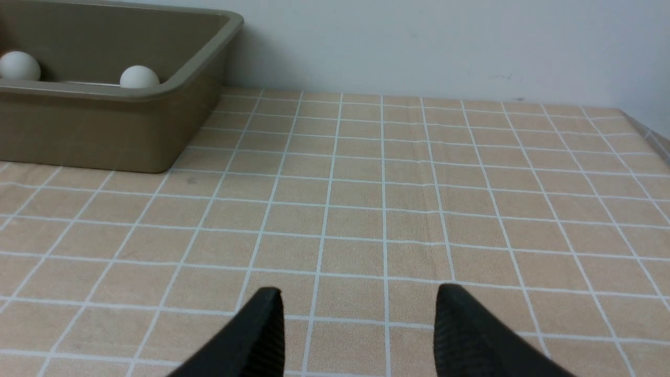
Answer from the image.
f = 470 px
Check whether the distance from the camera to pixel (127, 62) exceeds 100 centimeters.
No.
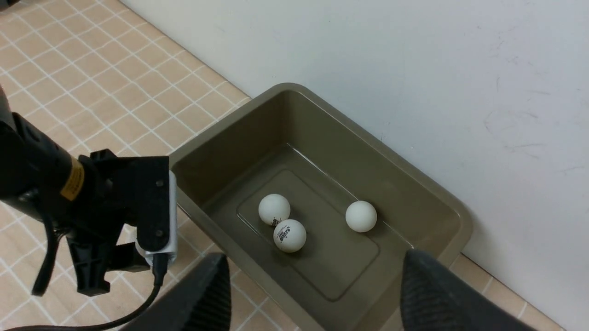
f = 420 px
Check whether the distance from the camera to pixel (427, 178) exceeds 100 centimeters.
No.
